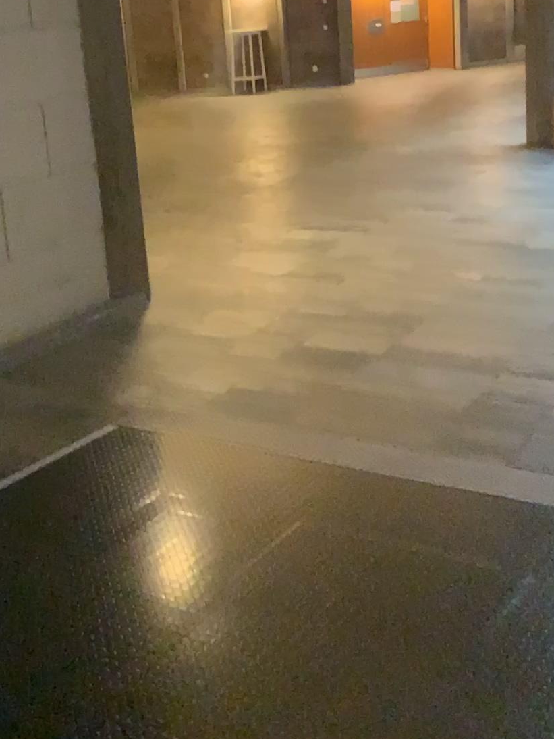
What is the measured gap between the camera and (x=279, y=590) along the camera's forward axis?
10.4 ft

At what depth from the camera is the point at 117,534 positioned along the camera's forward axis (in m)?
3.54

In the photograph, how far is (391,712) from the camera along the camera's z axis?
2.60m

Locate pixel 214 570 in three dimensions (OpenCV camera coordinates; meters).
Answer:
(-0.19, 0.59, 3.28)

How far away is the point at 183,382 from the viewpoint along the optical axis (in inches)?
197

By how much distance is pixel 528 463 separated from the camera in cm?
400

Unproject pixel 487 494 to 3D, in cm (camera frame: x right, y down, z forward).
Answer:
(71, 42, 378)

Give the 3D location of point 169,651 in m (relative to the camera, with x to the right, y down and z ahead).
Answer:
(-0.28, 0.72, 2.86)

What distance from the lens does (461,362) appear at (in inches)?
199

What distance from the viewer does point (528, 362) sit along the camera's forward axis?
16.4ft

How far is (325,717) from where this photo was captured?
2.59 m

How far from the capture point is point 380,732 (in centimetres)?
253
